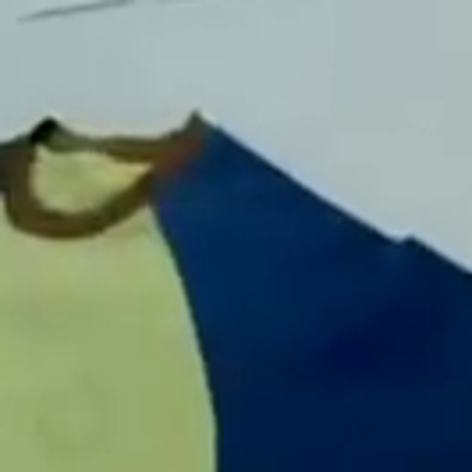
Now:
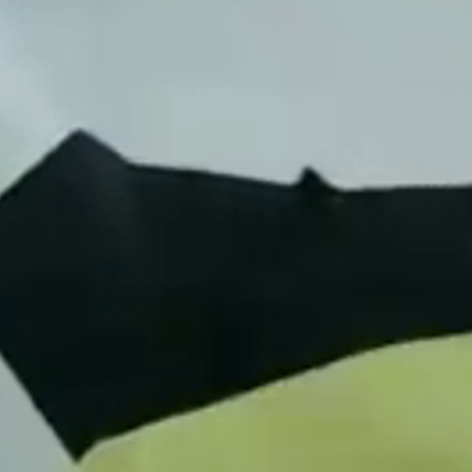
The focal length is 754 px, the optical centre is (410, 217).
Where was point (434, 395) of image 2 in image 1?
out of view
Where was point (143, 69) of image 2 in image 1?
out of view
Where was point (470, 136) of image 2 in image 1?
out of view
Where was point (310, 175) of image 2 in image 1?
out of view
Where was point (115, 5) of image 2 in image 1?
out of view
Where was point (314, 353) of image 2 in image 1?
out of view
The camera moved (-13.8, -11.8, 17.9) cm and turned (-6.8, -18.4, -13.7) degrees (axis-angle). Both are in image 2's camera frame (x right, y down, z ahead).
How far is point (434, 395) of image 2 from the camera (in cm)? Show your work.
Same point in image 1: out of view, so can't triangulate
Estimated depth ≈ 22.0 cm
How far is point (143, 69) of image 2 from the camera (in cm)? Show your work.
Same point in image 1: out of view, so can't triangulate
Estimated depth ≈ 42.9 cm
